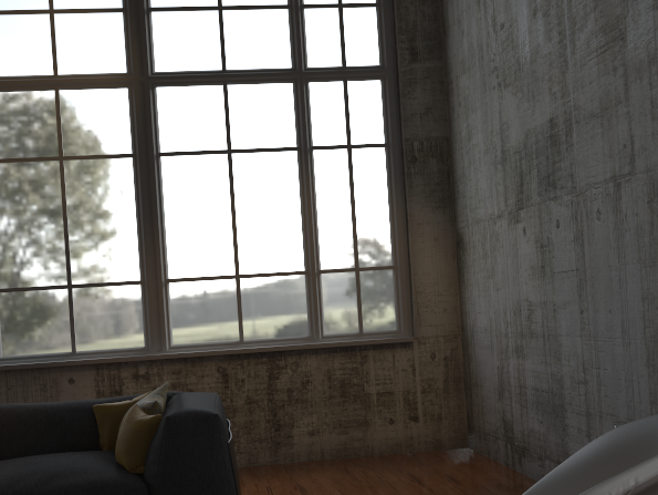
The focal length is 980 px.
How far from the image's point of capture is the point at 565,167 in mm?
5909

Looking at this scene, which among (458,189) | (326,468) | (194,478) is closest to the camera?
(194,478)

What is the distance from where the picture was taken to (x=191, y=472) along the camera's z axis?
4.54m

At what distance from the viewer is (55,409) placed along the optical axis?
5.45 meters

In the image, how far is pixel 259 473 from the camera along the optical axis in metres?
7.62

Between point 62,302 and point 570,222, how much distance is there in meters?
4.18

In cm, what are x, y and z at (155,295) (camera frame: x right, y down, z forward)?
(-142, 39, 801)

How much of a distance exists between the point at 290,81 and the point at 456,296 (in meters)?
2.28

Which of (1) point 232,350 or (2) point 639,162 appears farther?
(1) point 232,350

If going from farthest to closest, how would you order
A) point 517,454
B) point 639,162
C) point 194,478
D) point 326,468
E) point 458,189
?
point 458,189
point 326,468
point 517,454
point 639,162
point 194,478

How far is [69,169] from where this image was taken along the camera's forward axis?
26.2ft

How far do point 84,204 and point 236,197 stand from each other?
1.23m

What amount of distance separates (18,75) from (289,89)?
86.1 inches

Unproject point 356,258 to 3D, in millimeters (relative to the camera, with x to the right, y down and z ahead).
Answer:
(233, 95, 8277)

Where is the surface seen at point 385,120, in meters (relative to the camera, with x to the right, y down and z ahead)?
(0.48, -1.07, 8.39)

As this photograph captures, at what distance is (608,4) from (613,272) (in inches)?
55.5

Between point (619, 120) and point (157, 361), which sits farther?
point (157, 361)

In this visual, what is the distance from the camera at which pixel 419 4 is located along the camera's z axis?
843 cm

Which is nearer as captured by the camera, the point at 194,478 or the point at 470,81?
the point at 194,478

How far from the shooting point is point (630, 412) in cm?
516

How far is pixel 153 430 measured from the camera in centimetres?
470

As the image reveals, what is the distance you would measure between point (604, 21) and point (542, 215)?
4.65 ft

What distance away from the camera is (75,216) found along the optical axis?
7978mm
